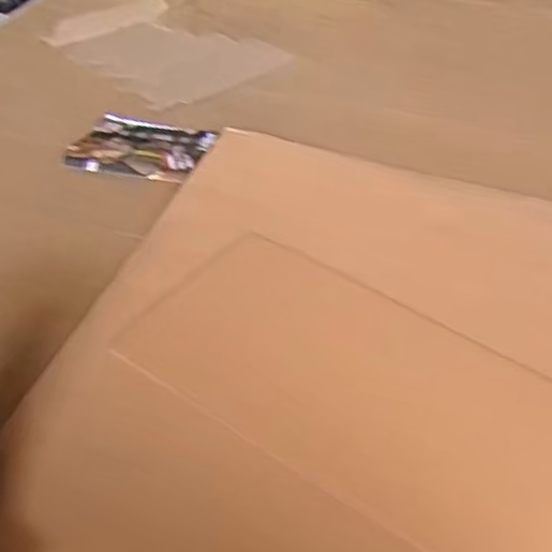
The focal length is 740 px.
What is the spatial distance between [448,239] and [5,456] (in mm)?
637

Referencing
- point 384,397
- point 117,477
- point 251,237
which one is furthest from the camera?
point 251,237

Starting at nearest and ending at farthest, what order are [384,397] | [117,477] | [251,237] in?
1. [117,477]
2. [384,397]
3. [251,237]

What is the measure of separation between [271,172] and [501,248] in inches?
13.31

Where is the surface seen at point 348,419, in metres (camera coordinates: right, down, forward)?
(0.082, 0.163, 0.835)

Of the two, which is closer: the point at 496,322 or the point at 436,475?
the point at 436,475

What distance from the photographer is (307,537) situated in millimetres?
762

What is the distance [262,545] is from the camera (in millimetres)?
750

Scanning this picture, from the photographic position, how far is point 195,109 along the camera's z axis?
3.920 feet

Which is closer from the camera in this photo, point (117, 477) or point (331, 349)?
point (117, 477)

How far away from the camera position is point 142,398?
2.674ft

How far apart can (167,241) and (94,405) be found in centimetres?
24.7

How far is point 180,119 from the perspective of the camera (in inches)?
46.85

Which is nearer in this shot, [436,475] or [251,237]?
[436,475]

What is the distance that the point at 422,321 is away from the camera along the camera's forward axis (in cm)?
87.3

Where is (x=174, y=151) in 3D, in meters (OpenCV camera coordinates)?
(-0.152, -0.185, 1.114)

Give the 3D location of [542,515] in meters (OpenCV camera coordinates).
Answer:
(0.270, 0.242, 0.741)

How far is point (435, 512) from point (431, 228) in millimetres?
425

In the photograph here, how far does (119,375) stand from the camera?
0.82 meters

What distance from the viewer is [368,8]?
150.2 cm

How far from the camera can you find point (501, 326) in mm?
992

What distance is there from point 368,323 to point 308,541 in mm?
260

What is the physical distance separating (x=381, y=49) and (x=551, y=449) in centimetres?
88.0
